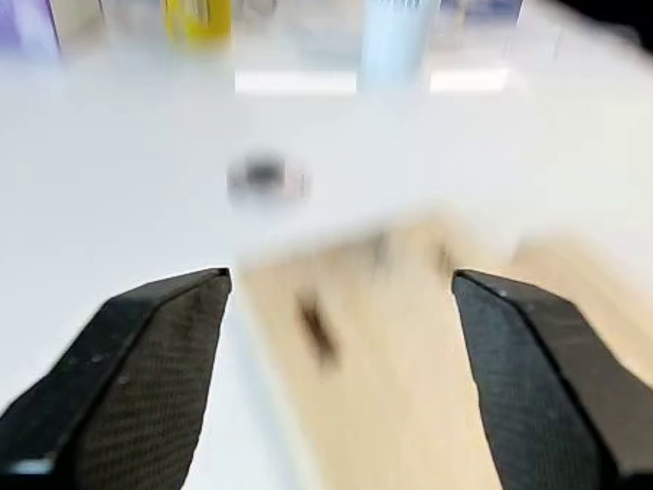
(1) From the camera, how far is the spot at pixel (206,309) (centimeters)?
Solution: Depth: 8.8 centimeters.
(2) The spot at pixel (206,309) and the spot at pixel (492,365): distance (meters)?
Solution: The distance is about 0.055 meters.
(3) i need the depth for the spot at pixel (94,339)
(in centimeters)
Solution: The spot at pixel (94,339) sits about 6.4 centimeters away.
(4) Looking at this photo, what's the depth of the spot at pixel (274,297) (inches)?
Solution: 8.9 inches.
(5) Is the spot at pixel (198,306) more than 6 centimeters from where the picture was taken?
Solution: Yes.
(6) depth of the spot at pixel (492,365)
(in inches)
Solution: Its depth is about 3.0 inches.
